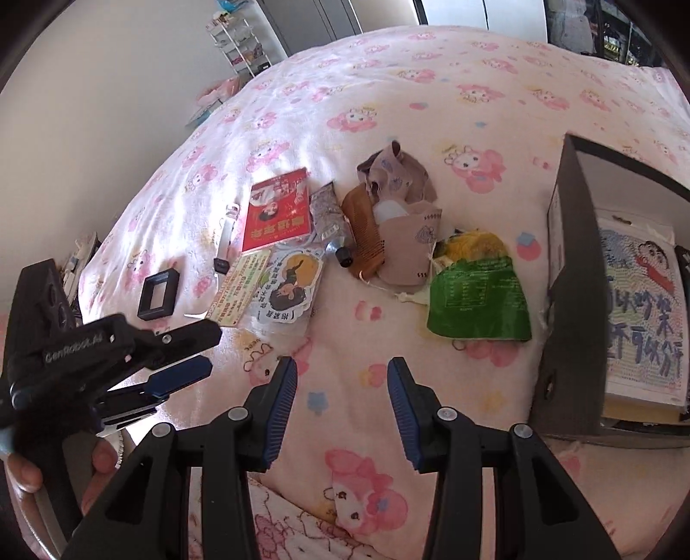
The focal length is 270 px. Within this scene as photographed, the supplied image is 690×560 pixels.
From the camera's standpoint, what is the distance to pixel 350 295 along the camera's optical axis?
0.26 meters

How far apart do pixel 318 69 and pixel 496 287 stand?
0.82 metres

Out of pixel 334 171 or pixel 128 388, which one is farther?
pixel 334 171

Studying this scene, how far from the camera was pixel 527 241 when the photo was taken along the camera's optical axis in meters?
0.22

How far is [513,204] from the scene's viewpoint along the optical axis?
0.23m

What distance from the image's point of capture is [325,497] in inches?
6.73

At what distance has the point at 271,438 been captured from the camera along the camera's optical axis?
0.240ft

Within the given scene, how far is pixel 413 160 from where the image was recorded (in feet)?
0.90

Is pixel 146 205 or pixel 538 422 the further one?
pixel 146 205

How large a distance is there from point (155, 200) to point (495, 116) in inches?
26.97

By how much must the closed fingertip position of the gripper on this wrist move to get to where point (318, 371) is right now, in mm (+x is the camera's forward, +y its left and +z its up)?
(98, 21, -31)

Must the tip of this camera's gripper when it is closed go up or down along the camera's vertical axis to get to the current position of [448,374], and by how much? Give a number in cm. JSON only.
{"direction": "down", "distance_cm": 2.8}

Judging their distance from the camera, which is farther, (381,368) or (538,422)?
(381,368)

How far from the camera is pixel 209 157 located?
19.00 inches

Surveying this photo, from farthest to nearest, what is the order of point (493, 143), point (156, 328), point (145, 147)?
point (145, 147), point (156, 328), point (493, 143)

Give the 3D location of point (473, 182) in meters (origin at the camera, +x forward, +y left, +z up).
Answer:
(0.256, -0.150, 0.128)

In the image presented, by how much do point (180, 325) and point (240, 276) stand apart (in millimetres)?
112

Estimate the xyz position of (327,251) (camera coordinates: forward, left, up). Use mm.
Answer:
(259, 13, 43)

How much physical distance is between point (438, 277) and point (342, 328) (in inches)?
3.87

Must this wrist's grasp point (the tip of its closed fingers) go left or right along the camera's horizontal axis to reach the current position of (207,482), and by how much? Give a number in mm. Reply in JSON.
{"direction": "left", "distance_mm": 34}

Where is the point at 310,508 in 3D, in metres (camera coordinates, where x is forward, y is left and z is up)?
(0.169, 0.026, -0.178)

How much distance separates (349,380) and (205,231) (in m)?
0.31

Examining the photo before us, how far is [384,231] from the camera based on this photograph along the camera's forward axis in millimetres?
254

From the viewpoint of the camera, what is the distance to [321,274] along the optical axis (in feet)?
0.88

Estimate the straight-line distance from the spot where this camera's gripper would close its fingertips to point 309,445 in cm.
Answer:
11.5

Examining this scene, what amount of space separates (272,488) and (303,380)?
0.11 m

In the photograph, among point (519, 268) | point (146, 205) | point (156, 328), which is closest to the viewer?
point (519, 268)
